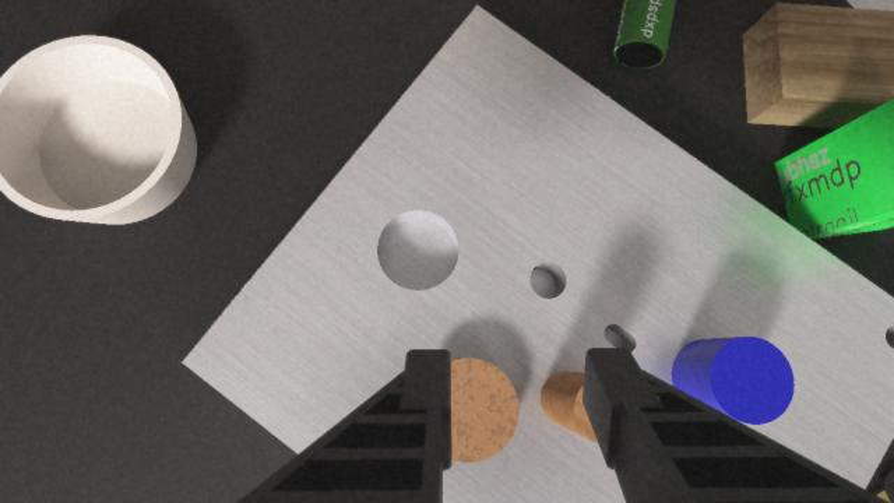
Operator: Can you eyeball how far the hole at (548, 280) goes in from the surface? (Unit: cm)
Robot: Approximately 1.7 centimetres.
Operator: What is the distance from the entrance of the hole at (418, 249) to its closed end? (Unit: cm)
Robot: Approximately 1.3 centimetres.
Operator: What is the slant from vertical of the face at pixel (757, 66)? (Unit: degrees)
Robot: Approximately 0°.
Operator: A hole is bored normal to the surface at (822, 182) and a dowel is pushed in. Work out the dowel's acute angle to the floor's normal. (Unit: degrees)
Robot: Approximately 90°.
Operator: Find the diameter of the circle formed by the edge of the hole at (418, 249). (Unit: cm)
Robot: Approximately 2.9 centimetres.
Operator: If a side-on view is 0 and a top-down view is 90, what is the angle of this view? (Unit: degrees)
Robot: Approximately 79°.
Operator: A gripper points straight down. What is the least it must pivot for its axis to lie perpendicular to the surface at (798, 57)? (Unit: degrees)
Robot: Approximately 0°.
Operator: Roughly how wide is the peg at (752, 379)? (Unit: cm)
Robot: Approximately 2.6 centimetres.
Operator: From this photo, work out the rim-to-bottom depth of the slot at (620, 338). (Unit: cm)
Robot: Approximately 1.2 centimetres.
